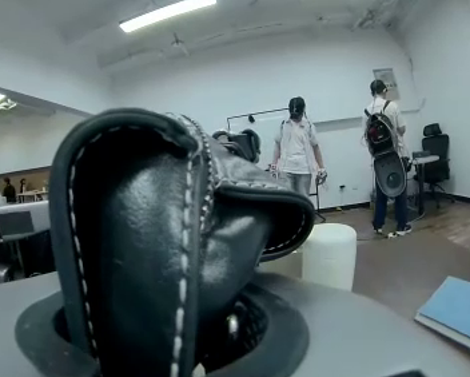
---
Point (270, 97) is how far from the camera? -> 320 centimeters
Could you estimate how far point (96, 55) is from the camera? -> 259 centimeters
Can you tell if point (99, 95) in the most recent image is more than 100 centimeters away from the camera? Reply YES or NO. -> YES
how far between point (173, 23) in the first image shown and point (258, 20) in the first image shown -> 136 centimeters
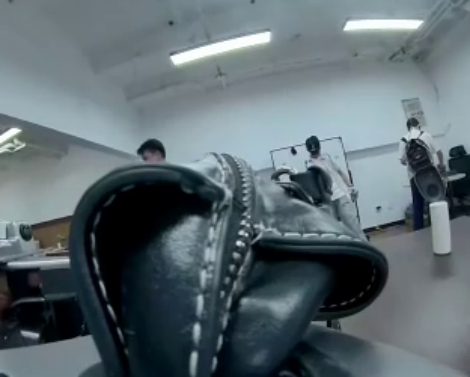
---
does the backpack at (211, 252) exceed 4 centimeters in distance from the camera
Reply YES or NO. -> YES
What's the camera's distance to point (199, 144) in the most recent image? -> 392 centimeters
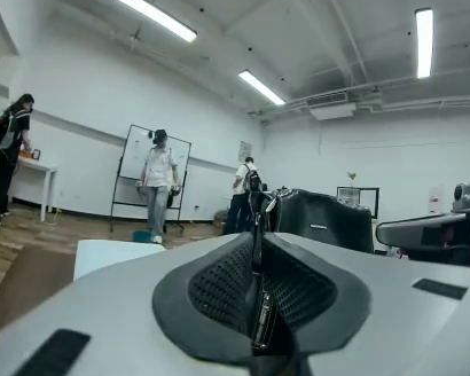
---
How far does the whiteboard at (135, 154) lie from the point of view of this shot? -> 278 centimeters
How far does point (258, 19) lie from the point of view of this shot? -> 180 centimeters
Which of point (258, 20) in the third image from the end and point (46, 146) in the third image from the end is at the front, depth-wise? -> Point (258, 20) in the third image from the end
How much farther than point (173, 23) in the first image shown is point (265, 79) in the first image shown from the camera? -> 71 centimeters
